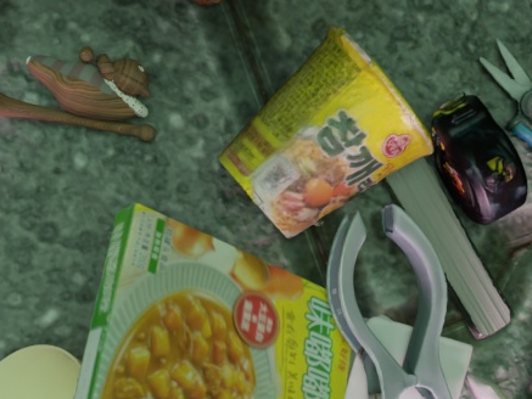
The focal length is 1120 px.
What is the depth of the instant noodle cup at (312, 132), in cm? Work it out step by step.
Edge pixels: (250, 198), (391, 80)
Physical span ≈ 11.4 cm
Span in pixels = √((391 − 250)² + (198 − 80)²) = 184 px
Depth = focal length × physical span ÷ span in pixels = 1120 × 11.4 ÷ 184 = 69.4 cm
